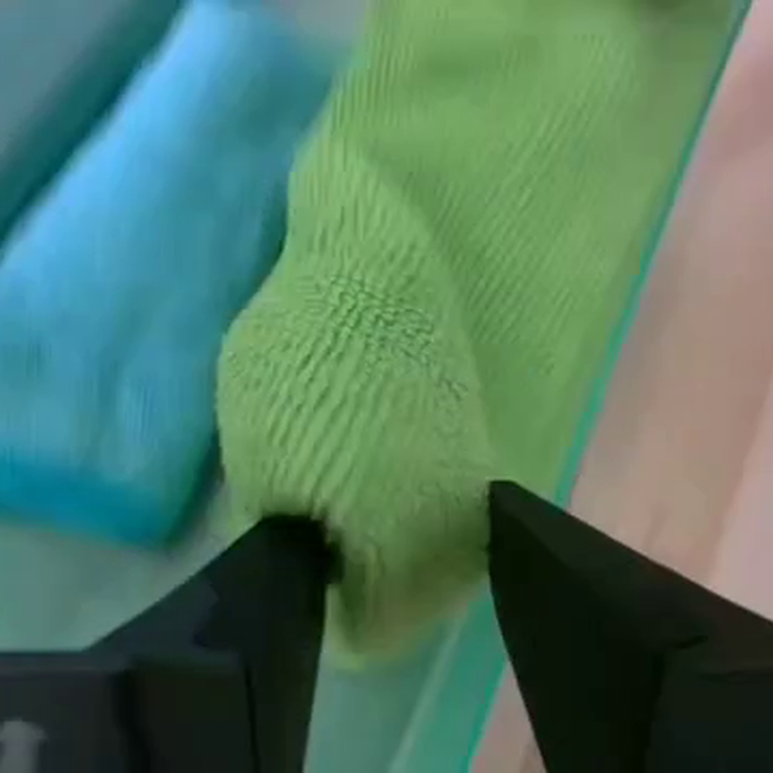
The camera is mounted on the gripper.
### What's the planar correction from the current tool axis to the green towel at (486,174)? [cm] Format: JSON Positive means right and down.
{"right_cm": 2, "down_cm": -5}

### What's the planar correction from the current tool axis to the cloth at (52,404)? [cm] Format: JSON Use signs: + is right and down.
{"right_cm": -7, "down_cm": 0}

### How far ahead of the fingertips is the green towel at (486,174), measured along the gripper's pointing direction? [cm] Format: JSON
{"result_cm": 5}

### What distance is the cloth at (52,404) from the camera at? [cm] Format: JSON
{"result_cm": 15}

